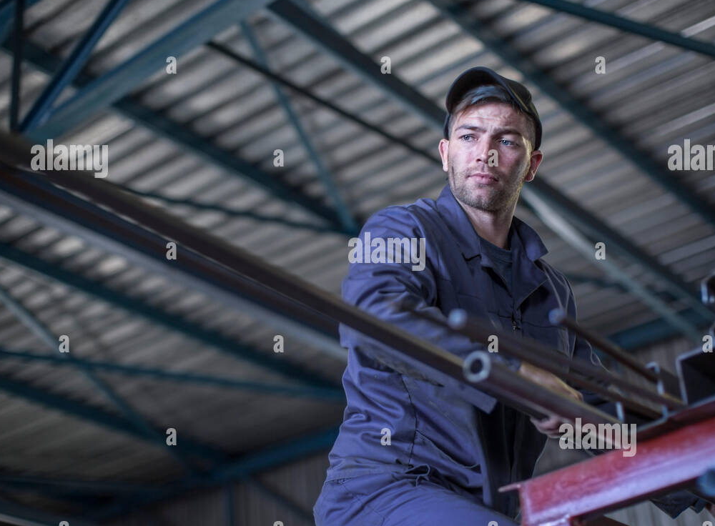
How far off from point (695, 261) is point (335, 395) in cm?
441

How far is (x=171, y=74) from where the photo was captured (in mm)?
7905

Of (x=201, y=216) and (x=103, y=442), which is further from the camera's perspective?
(x=103, y=442)

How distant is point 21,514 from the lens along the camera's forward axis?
446 inches

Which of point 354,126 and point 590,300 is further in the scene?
point 590,300

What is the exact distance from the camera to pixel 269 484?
47.8ft

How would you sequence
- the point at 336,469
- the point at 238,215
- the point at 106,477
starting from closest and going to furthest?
1. the point at 336,469
2. the point at 238,215
3. the point at 106,477

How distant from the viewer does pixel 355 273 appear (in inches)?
93.3

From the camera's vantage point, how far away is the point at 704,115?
8724 mm

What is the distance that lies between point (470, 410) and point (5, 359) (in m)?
9.77

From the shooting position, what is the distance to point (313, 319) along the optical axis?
215cm

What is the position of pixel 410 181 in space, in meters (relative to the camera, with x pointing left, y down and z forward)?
(-0.50, -0.76, 9.20)

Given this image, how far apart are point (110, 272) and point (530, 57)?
4794 millimetres

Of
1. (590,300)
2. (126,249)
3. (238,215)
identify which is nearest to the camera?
(126,249)

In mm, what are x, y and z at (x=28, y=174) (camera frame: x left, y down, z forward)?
(563, -151, 1693)

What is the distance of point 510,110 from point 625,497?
159 centimetres

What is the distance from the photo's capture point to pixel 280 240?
990 centimetres

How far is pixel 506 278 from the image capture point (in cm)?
293

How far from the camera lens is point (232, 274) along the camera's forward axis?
185cm

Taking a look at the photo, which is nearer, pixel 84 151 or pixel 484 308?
pixel 484 308

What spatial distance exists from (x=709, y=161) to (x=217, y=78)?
476cm

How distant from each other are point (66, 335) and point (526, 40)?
6.05m

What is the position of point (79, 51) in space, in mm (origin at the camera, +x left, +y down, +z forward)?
(1794, -1369, 6402)
